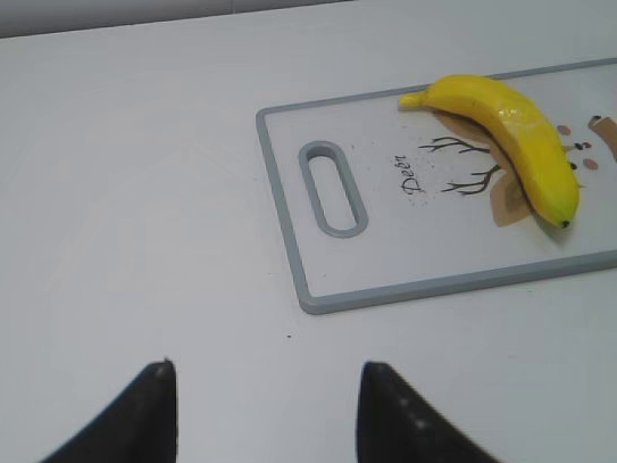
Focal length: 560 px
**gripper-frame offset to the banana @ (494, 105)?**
Right 7.6 inches, up 1.0 inches, forward 15.0 inches

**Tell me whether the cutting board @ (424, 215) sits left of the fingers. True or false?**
False

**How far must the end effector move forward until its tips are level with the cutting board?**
About 12.5 inches

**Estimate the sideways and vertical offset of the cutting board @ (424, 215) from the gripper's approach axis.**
Right 5.0 inches, down 2.0 inches

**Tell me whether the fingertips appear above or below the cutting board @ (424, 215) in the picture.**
Below

